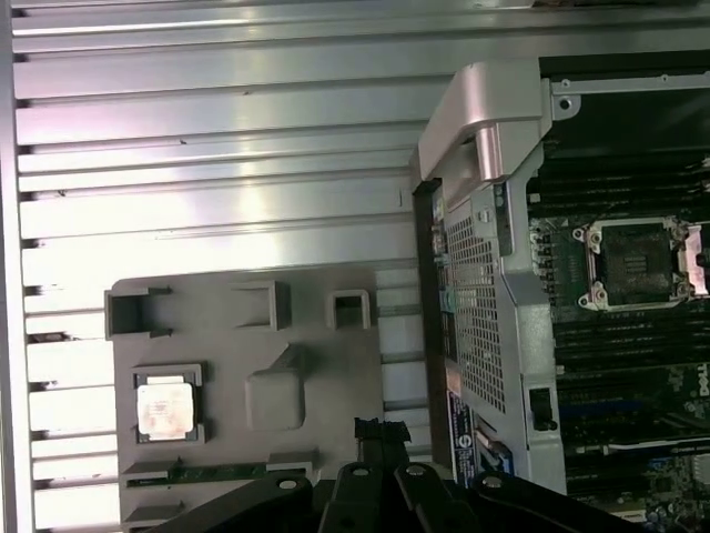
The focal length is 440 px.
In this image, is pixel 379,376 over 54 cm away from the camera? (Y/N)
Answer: N.
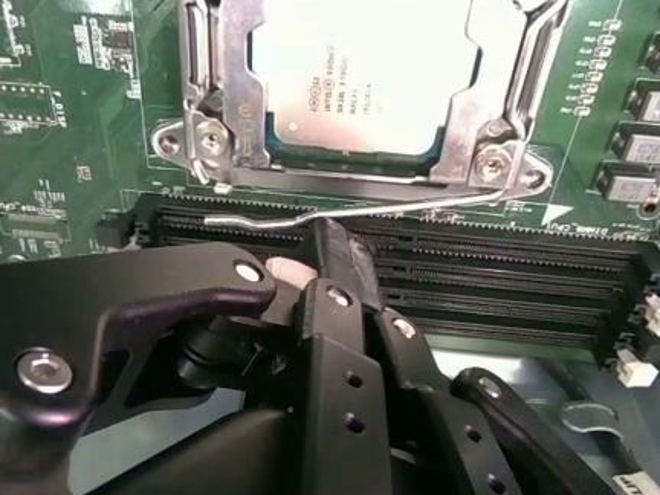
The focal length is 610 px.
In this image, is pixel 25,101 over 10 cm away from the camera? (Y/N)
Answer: Y.
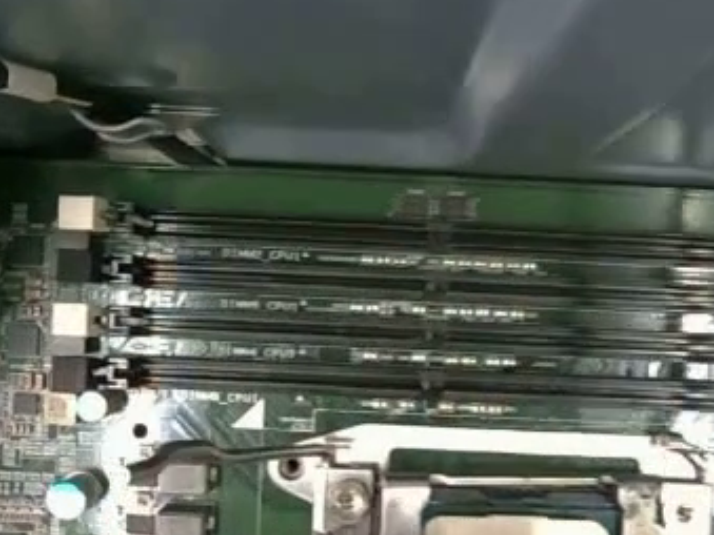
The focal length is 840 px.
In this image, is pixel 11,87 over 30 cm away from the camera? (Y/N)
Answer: N.
